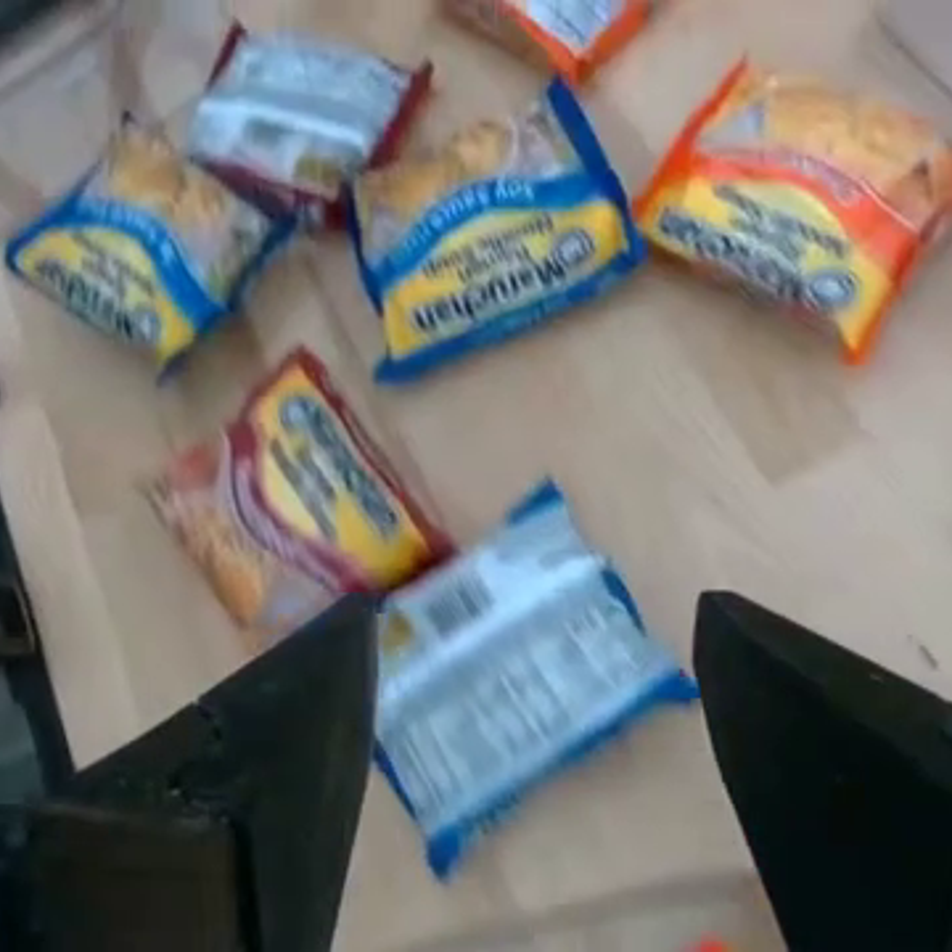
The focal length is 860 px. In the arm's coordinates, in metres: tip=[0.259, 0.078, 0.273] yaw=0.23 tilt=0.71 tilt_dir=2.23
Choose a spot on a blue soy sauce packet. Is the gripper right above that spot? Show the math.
Blue soy sauce packet: at (527, 670)
Where the gripper would land: (691, 694)
Offset right in the image: about -0.061 m
Offset up in the image: about 0.008 m
Image right, in the arm's axes = (cos(yaw), sin(yaw)) = (cos(0.23), sin(0.23)) = (0.974, 0.228)
Image up, in the arm's axes = (-sin(yaw), cos(yaw)) = (-0.228, 0.974)
Move = offset right * image right + offset up * image up = -0.061 * (0.974, 0.228) + 0.008 * (-0.228, 0.974) = (-0.061, -0.006) m
New position = tip + move = (0.259, 0.078) + (-0.061, -0.006) = (0.198, 0.072) m
Length of the move = sqrt((-0.061)^2 + (-0.006)^2) = 0.061 m
Lined up (within 0.02 m)? 0.061 >= 0.02, so no
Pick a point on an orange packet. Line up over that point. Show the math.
Orange packet: at (813, 183)
Where the gripper would land: (691, 694)
Offset right in the image: about 0.069 m
Offset up in the image: about 0.220 m
Image right, in the arm's axes = (cos(yaw), sin(yaw)) = (cos(0.23), sin(0.23)) = (0.974, 0.228)
Image up, in the arm's axes = (-sin(yaw), cos(yaw)) = (-0.228, 0.974)
Move = offset right * image right + offset up * image up = 0.069 * (0.974, 0.228) + 0.220 * (-0.228, 0.974) = (0.017, 0.230) m
New position = tip + move = (0.259, 0.078) + (0.017, 0.230) = (0.276, 0.308) m
Length of the move = sqrt(0.017^2 + 0.230^2) = 0.231 m
Lined up before moving (within 0.02 m)? 0.231 >= 0.02, so no
